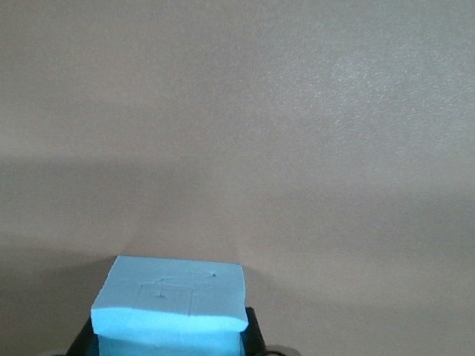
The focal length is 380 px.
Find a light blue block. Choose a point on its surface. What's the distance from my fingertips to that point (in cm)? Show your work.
Where the fingertips would meet: at (172, 326), depth ≈ 16.4 cm
Light blue block: at (170, 319), depth ≈ 12.8 cm
Ahead = object depth − fingertip depth = 12.8 − 16.4 = -3.6 cm
Right of the fingertips ≈ 0.2 cm
Down from the fingertips ≈ -1.5 cm
Straight-line distance = √(ahead² + right² + down²) = √((-3.6)² + 0.2² + (-1.5)²) = 3.9 cm
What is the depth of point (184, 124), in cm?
17.5
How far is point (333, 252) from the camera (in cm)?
18.6
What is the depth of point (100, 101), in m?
0.17
